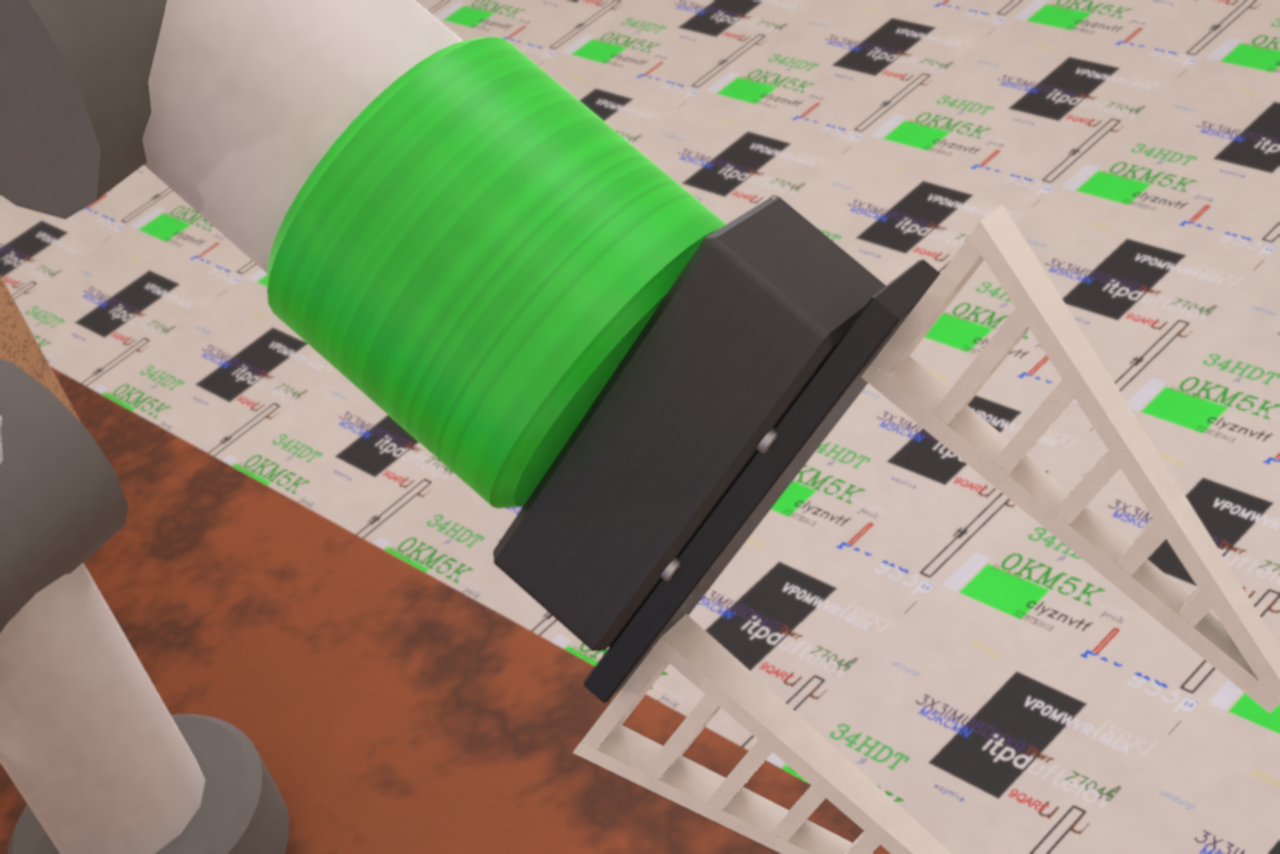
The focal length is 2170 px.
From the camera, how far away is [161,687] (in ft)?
2.878

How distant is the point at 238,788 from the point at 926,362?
1.241m

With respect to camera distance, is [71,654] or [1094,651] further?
[1094,651]

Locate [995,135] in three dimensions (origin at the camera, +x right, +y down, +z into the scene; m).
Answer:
(0.358, -0.294, 2.183)

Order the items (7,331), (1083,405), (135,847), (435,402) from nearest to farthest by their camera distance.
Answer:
(1083,405), (435,402), (135,847), (7,331)

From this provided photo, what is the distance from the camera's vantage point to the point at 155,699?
74.7 cm

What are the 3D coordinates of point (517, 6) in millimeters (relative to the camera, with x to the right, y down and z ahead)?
(-153, -524, 2699)

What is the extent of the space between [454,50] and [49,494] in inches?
13.48

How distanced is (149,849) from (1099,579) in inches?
41.41

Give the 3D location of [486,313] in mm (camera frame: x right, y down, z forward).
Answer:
(-26, -19, 364)

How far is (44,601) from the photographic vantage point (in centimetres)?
69.0

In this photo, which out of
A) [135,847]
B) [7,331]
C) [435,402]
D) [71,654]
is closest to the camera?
[435,402]

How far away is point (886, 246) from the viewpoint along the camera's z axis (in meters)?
2.084

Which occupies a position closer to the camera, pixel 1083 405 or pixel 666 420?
pixel 1083 405

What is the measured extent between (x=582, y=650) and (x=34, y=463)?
1.108 metres

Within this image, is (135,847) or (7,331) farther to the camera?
(7,331)

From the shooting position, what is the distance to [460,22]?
8.881 feet

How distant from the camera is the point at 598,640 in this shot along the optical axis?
0.398 metres

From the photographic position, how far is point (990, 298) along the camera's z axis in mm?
1976

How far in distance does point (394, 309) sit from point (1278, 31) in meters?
1.985

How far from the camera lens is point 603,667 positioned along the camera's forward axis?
404 millimetres

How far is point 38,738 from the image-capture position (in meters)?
0.712

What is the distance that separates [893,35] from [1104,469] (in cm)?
210.0
